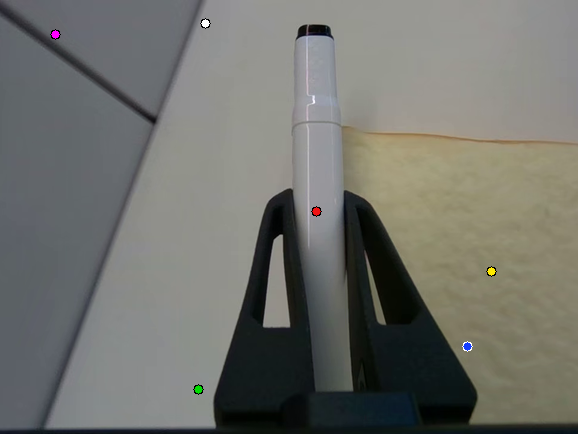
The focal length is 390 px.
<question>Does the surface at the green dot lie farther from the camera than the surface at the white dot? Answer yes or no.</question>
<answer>no</answer>
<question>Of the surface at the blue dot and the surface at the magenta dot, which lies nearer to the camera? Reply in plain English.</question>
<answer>The surface at the blue dot, it seems.</answer>
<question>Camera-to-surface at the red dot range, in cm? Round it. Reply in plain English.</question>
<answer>Estimated at 12 cm.</answer>
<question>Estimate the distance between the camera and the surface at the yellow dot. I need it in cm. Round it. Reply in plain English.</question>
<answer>Roughly 14 cm.</answer>
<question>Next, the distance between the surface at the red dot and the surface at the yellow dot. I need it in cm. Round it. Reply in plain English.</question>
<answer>Somewhere around 7 cm.</answer>
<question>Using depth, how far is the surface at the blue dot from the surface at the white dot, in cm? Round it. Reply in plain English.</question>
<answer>That's roughly 24 cm.</answer>
